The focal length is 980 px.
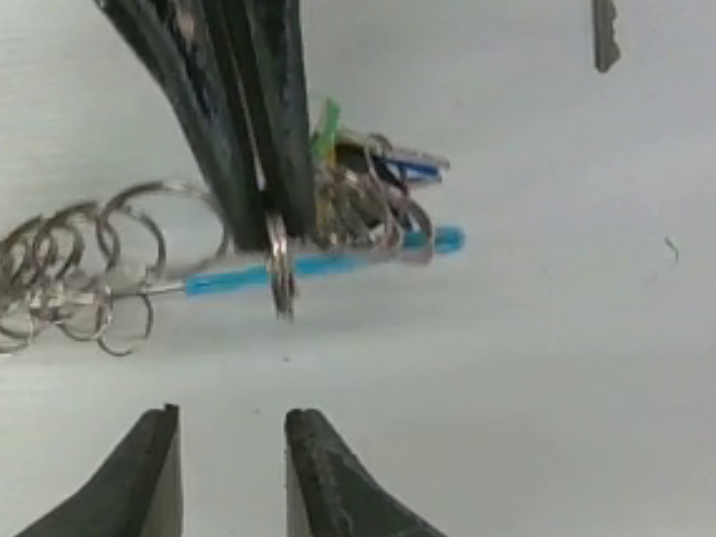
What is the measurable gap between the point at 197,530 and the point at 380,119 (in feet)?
0.50

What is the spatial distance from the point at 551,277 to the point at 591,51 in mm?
75

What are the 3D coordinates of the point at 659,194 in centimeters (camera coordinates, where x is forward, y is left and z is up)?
(34.4, -10.0, 2.4)

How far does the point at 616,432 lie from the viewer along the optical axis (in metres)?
0.35

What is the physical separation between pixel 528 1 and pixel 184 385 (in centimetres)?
16.7

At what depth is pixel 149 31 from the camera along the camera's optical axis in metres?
0.12

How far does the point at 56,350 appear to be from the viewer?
0.31 metres

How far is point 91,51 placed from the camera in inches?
11.85

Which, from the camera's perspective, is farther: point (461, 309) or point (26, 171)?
point (461, 309)

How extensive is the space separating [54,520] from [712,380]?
12.01 inches

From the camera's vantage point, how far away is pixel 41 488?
12.54 inches

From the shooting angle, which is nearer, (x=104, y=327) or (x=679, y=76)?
(x=104, y=327)

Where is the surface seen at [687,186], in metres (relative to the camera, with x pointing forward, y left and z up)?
(0.345, -0.109, 0.027)

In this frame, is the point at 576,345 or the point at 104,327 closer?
the point at 104,327

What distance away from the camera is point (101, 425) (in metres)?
0.32

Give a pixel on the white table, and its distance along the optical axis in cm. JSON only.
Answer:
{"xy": [624, 390], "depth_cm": 35.2}

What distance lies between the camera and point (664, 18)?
33.5 cm

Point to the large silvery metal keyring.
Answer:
[71,259]

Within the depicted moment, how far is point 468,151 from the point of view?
0.33 m
